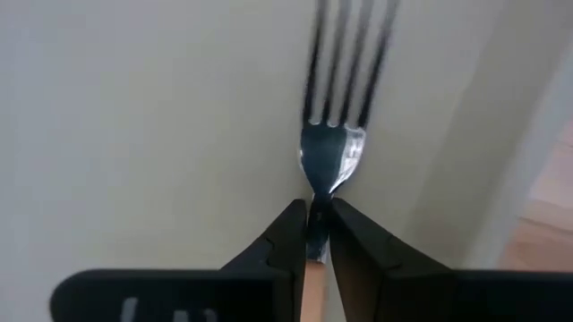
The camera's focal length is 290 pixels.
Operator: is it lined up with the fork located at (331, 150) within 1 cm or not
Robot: nope
